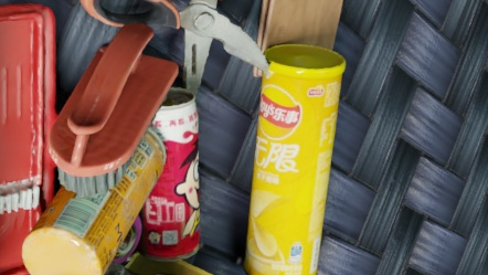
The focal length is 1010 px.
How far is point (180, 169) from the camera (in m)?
0.789
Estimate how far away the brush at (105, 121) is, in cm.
71.0
